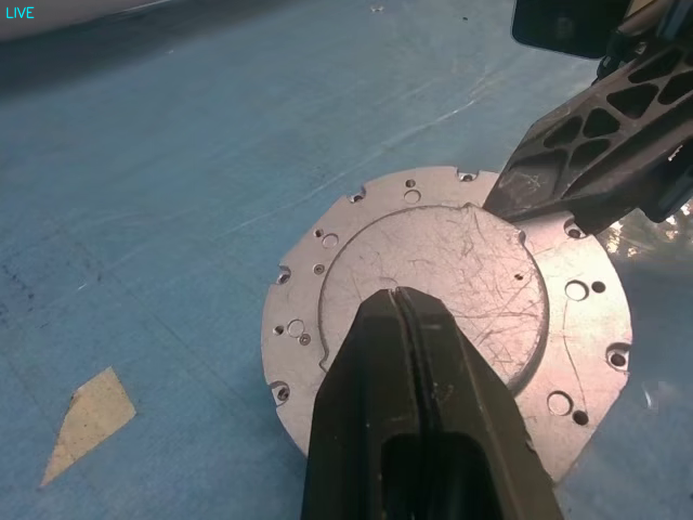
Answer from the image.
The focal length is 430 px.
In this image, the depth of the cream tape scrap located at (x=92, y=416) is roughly 13.6 centimetres.
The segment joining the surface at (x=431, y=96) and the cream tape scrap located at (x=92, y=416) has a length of 24.9 centimetres.
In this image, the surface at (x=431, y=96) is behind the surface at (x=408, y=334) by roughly 20.0 centimetres.
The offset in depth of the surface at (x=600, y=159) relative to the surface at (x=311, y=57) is -21.7 centimetres.
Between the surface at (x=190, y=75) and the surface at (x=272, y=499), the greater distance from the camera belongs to the surface at (x=190, y=75).
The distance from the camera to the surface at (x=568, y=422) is 8.7 centimetres.
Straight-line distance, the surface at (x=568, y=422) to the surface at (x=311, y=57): 31.3 centimetres.
